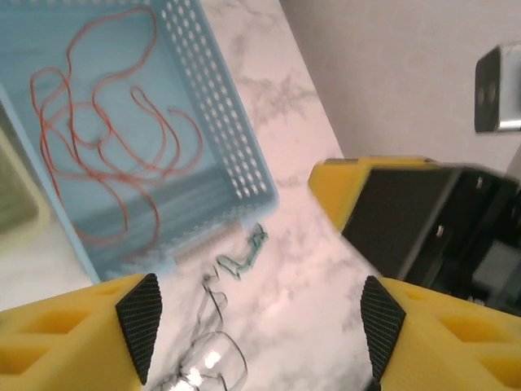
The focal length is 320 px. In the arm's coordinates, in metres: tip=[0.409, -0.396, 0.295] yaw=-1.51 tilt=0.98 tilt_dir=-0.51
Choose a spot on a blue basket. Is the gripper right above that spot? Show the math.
Blue basket: at (185, 76)
Going straight down, the gripper lands at: (87, 282)
Offset right in the picture ≈ 0.072 m
Offset up in the picture ≈ 0.250 m
Picture right, in the arm's axes = (cos(yaw), sin(yaw)) = (cos(-1.51), sin(-1.51)) = (0.061, -0.998)
Picture up, in the arm's axes = (-sin(yaw), cos(yaw)) = (0.998, 0.061)
Move = offset right × picture right + offset up × picture up = 0.072 × (0.061, -0.998) + 0.250 × (0.998, 0.061) = (0.254, -0.057) m
Target = tip + move = (0.409, -0.396) + (0.254, -0.057) = (0.663, -0.453) m
Length of the move = √(0.254² + (-0.057)²) = 0.260 m
Lined up (within 0.02 m)? 0.260 ≥ 0.02, so no
